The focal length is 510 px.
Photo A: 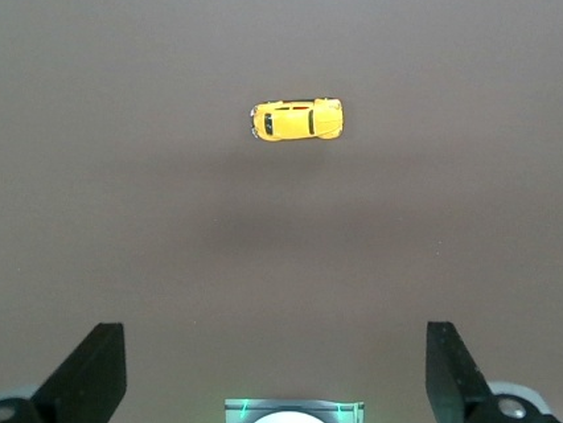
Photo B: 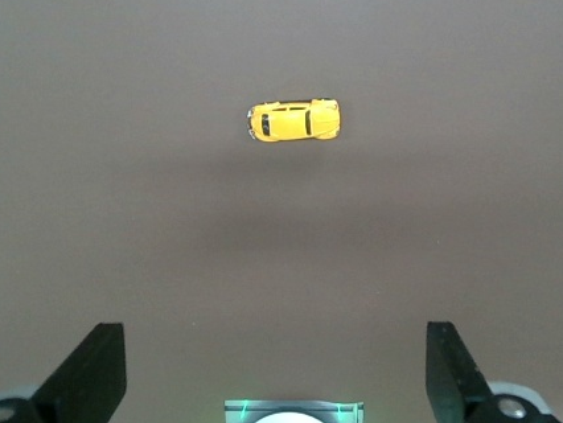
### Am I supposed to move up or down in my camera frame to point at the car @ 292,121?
up

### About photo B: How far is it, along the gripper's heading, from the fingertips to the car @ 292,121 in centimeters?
43.7

